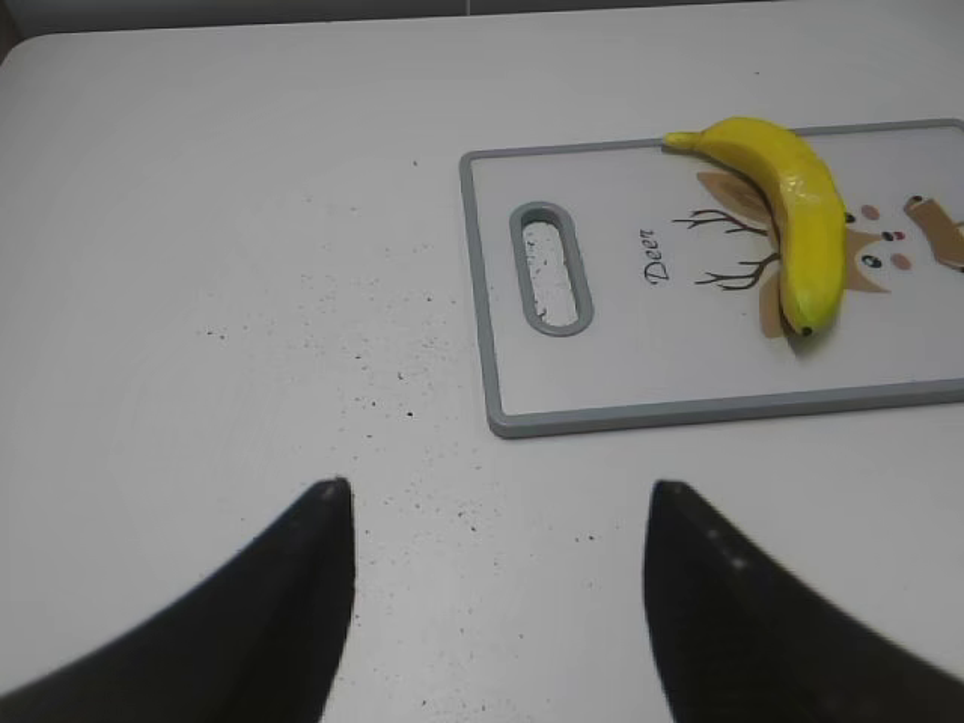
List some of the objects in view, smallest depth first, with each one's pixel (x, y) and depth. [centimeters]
1. white cutting board: [660, 345], 40.8 cm
2. yellow banana: [800, 192], 43.6 cm

